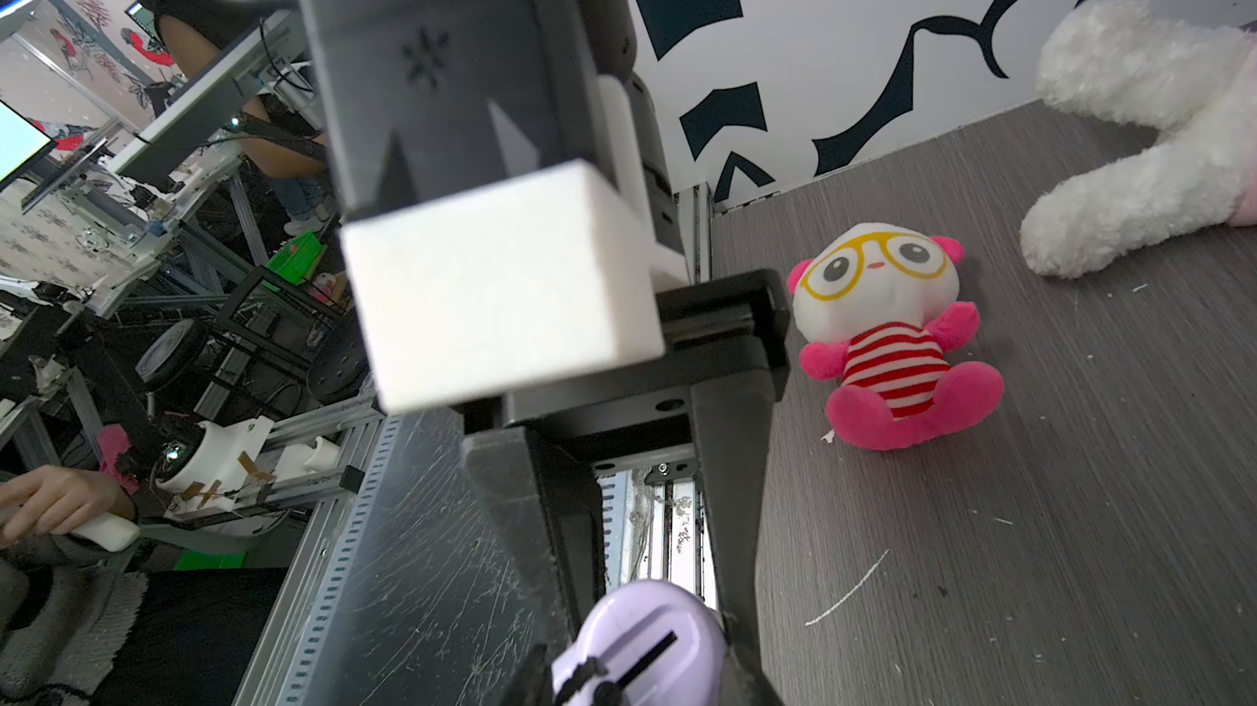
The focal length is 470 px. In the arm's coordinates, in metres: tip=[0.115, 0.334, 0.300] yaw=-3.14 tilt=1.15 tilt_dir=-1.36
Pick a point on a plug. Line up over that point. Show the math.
Plug: pixel (604, 697)
Going straight down, the gripper lands at: (673, 675)
Gap right in the picture ≈ -0.014 m
Gap up in the picture ≈ -0.004 m
Picture right, in the arm's axes = (cos(yaw), sin(yaw)) = (cos(-3.14), sin(-3.14)) = (-1.000, -0.002)
Picture up, in the arm's axes = (-sin(yaw), cos(yaw)) = (0.002, -1.000)
Move = gap right × picture right + gap up × picture up = -0.014 × (-1.000, -0.002) + (-0.004) × (0.002, -1.000) = (0.014, 0.004) m
New position = tip + move = (0.115, 0.334) + (0.014, 0.004) = (0.129, 0.338) m
Distance to move = √(0.014² + 0.004²) = 0.015 m
Lined up before moving (within 0.02 m)? 0.015 < 0.02, so yes
